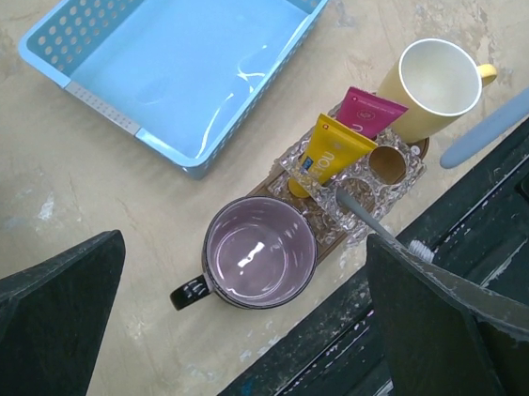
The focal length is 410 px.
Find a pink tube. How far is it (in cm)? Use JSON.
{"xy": [367, 114], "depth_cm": 31.2}
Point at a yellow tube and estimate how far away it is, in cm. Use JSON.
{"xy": [339, 145], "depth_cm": 30.2}
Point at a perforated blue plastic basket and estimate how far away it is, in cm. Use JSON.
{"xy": [168, 40], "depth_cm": 48.8}
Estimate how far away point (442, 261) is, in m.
0.451
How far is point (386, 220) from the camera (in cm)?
46.0
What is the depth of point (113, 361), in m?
0.380
